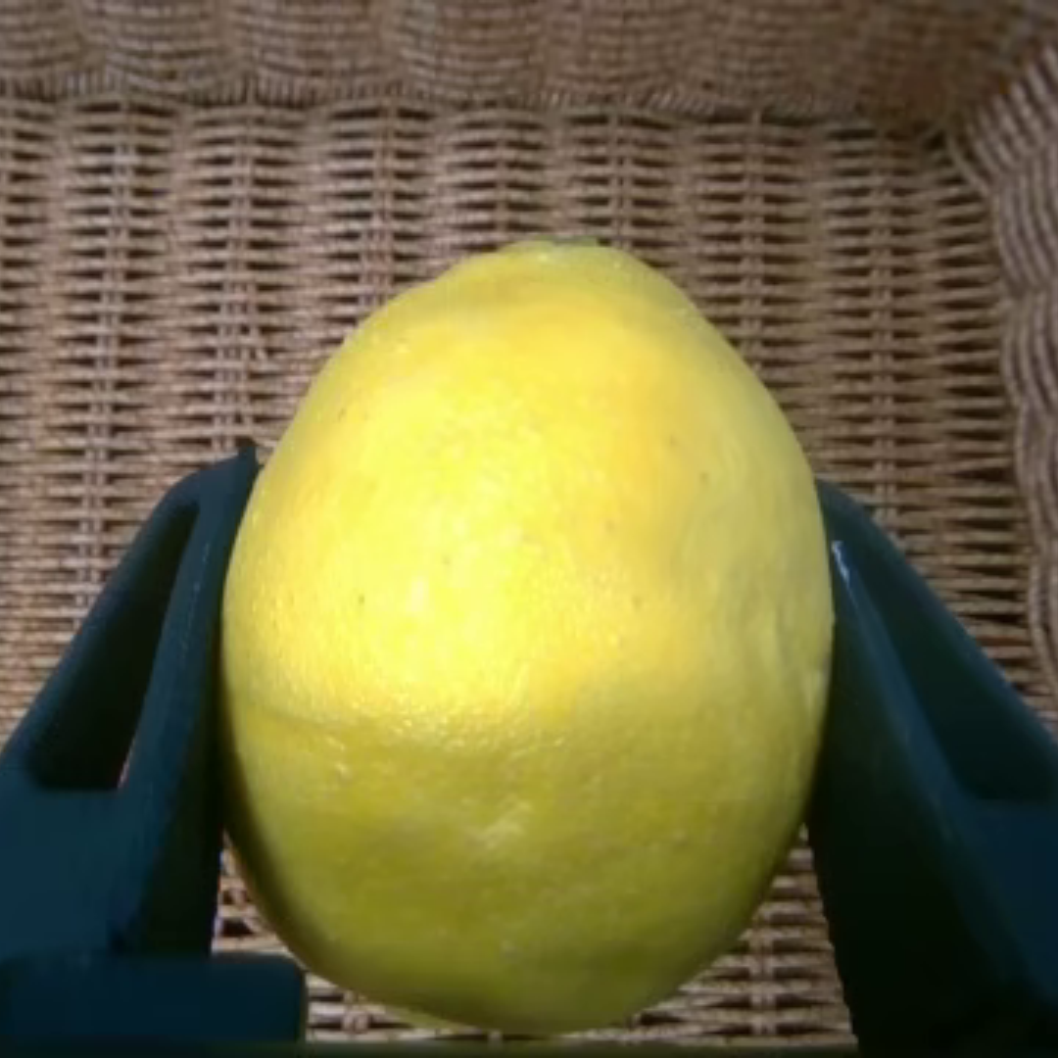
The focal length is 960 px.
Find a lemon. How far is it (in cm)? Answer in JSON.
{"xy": [524, 648], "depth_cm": 8.2}
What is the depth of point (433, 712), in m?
0.08
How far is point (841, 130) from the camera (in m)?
0.23
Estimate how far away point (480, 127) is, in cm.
22.6
